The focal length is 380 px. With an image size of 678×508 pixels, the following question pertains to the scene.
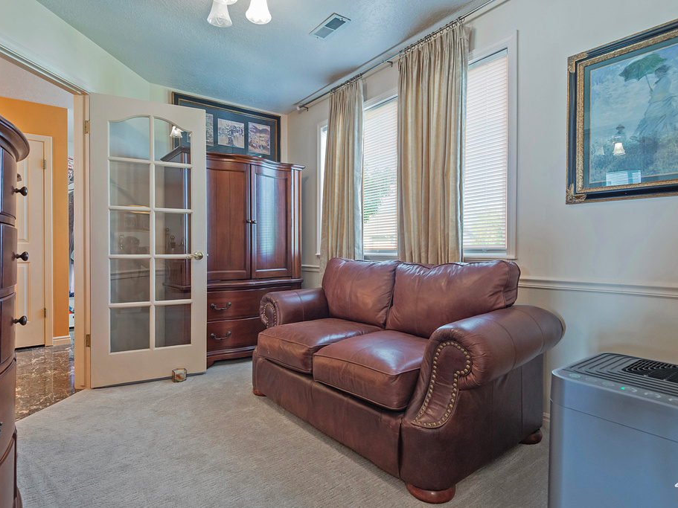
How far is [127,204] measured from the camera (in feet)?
9.12

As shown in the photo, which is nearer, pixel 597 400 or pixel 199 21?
pixel 597 400

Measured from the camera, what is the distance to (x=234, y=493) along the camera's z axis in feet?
4.85

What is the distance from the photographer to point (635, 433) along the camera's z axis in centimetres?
101

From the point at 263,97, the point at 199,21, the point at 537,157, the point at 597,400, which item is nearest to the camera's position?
the point at 597,400

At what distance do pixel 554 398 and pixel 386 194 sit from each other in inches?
87.0

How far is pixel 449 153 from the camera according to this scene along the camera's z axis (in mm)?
2453

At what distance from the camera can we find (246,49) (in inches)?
115

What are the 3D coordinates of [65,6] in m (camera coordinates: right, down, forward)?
(-1.73, -1.57, 2.35)

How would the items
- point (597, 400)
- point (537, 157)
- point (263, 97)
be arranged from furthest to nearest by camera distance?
point (263, 97) → point (537, 157) → point (597, 400)

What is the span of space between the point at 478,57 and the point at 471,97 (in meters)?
0.24

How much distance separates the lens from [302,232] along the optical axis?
13.4 ft

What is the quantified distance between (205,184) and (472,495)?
268 cm

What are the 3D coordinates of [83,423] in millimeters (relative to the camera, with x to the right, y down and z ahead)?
(-1433, 951, 2086)

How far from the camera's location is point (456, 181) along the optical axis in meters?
2.42

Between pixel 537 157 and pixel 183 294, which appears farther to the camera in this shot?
pixel 183 294

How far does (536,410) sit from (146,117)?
3.16m

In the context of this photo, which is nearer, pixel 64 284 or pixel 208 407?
pixel 208 407

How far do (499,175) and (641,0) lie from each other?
991 mm

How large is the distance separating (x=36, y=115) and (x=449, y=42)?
13.5ft

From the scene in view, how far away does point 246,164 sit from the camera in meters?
3.40

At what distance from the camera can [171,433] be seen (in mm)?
1977

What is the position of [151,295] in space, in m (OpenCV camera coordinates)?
(-1.43, 0.32, 2.85)
